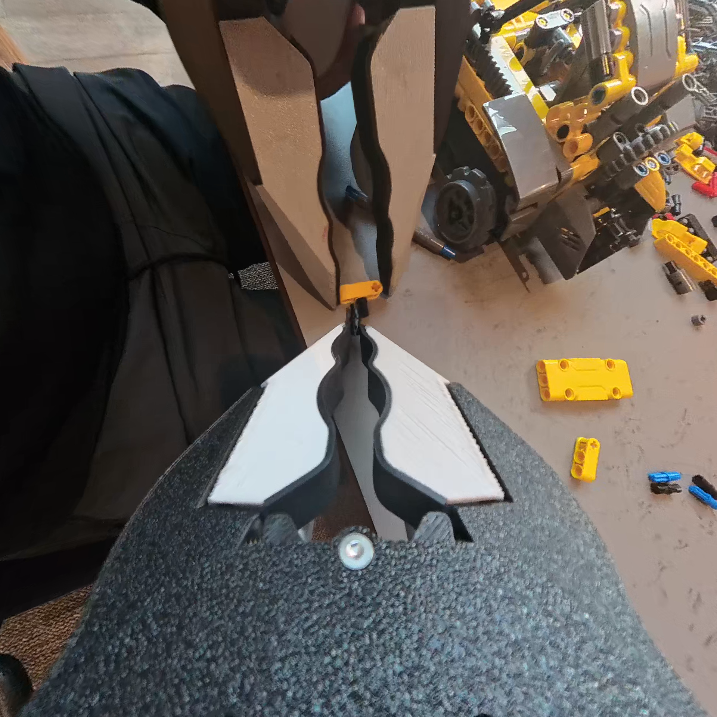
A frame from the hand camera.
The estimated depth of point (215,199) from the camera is 29.4 centimetres.
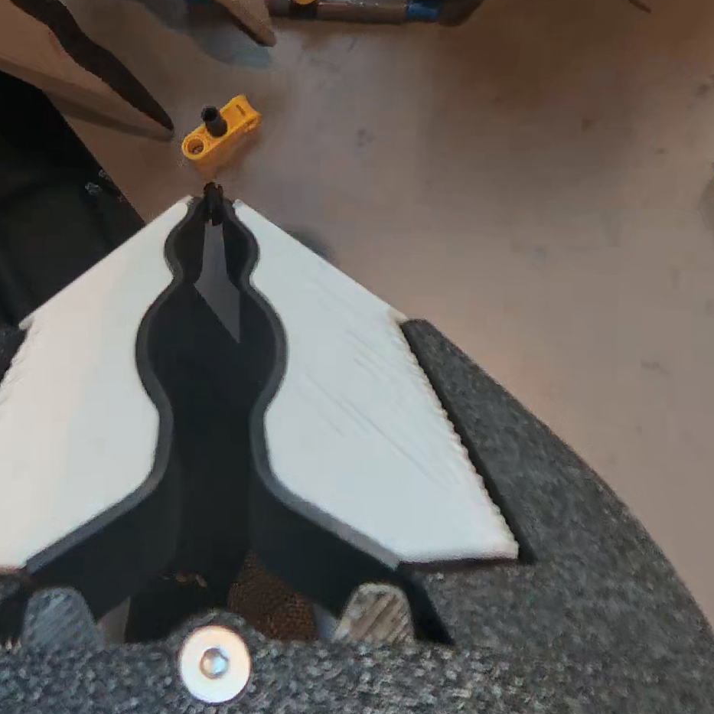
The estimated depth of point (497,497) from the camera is 7.9 centimetres.
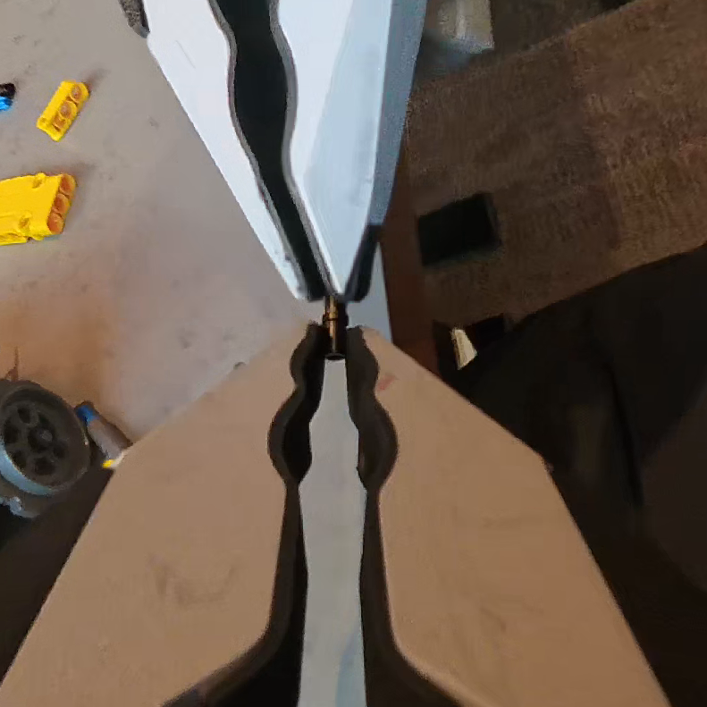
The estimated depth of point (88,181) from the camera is 26.5 centimetres.
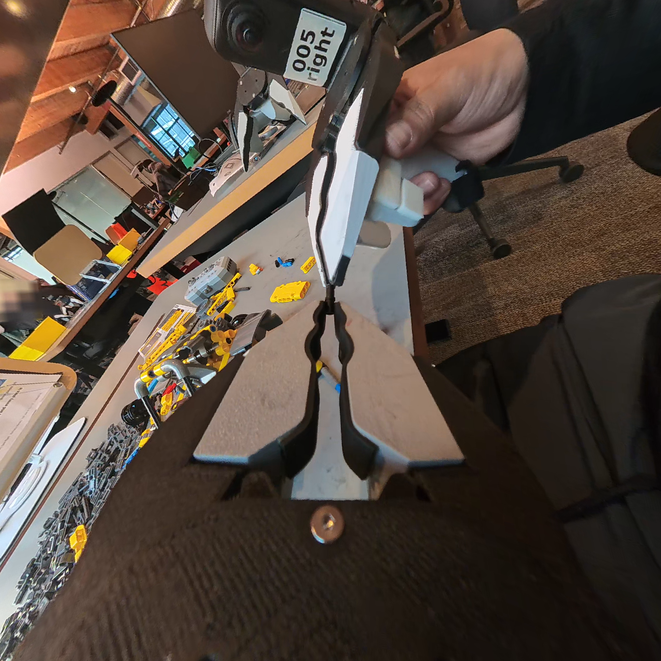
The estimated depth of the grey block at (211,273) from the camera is 47.5 centimetres.
